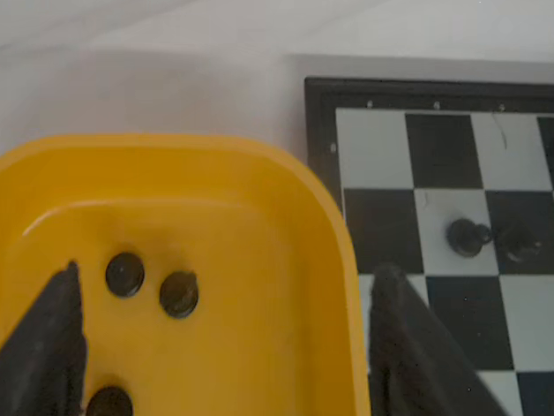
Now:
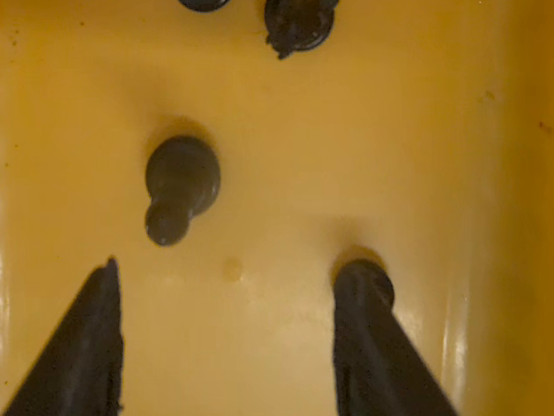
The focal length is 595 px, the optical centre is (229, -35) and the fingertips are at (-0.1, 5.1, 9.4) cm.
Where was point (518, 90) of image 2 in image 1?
[300, 334]
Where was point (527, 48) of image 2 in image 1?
[301, 304]
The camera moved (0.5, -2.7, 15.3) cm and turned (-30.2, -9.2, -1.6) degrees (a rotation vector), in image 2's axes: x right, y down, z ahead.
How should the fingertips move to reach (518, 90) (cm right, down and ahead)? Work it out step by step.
In image 1: (300, 334)
Lens distortion: small
With the camera's turn undone = (300, 334) rotated by (30.2, 9.2, 1.6) degrees = (378, -11)
Disparity in x = 378 - 518 = -140 px
Pixels from centre = 378 - 229 = 149 px
Depth = (focal length · move right - pixels from centre · move ahead) / disparity = (595 · 0.5 - 149 · 15.3) / (-140) = (297.5 - 2279.7) / (-140) = -1982.2 / (-140) = 14.2 cm
Right of the camera ≈ 6.9 cm
Down from the camera ≈ 2.8 cm
From the fingertips = (right, down, depth) - fingertips = (6.9, 2.8, 14.2) - (-0.1, 5.1, 9.4) = (7.0, -2.3, 4.8) cm
If I closed now, would that point be between the fingertips? no
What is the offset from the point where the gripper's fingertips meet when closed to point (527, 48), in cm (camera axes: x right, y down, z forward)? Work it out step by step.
In image 1: (301, 304)
Lens distortion: small
With the camera's turn undone = (301, 304) rotated by (30.2, 9.2, 1.6) degrees = (382, -34)
Disparity in x = 382 - 527 = -145 px
Pixels from centre = 382 - 229 = 153 px
Depth = (focal length · move right - pixels from centre · move ahead) / disparity = (595 · 0.5 - 153 · 15.3) / (-145) = (297.5 - 2340.9) / (-145) = -2043.4 / (-145) = 14.1 cm
Right of the camera ≈ 7.1 cm
Down from the camera ≈ 1.8 cm
From the fingertips = (right, down, depth) - fingertips = (7.1, 1.8, 14.1) - (-0.1, 5.1, 9.4) = (7.2, -3.3, 4.7) cm
If I closed now, would that point be between the fingertips? no
